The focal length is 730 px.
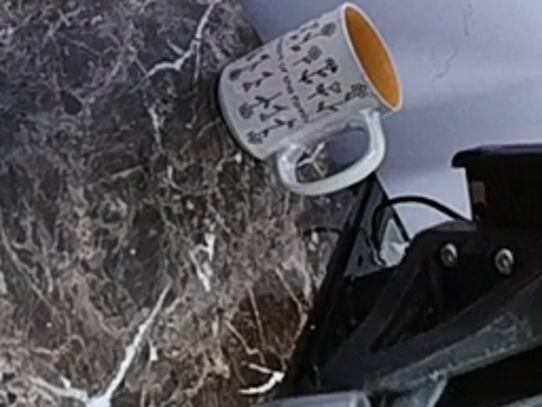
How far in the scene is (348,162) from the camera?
539mm

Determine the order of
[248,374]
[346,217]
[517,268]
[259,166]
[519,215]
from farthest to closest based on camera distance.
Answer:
[346,217]
[259,166]
[248,374]
[519,215]
[517,268]

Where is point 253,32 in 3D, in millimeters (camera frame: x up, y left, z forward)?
(156, 13, 662)

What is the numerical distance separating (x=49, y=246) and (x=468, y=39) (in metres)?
0.49

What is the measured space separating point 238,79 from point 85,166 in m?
0.18

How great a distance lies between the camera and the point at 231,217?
1.715 feet

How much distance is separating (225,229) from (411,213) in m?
0.35

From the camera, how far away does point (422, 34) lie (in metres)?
0.70

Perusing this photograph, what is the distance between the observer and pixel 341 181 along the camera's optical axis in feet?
1.72

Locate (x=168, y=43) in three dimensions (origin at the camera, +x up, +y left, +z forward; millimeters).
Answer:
(119, 74, 530)

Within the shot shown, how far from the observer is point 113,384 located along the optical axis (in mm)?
368

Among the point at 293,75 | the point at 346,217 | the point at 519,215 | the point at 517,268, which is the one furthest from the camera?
the point at 346,217

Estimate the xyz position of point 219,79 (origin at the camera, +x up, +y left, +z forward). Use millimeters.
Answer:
(98, 40, 575)

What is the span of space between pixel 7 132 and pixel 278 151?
0.782 feet

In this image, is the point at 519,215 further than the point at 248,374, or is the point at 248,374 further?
the point at 248,374

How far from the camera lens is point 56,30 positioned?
428 millimetres

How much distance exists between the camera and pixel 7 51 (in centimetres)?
38.5

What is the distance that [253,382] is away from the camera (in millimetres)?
476

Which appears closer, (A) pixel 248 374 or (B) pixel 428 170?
(A) pixel 248 374

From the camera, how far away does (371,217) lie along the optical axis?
0.73m

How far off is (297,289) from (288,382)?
0.273 feet

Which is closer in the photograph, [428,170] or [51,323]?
[51,323]

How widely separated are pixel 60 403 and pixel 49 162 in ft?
0.43
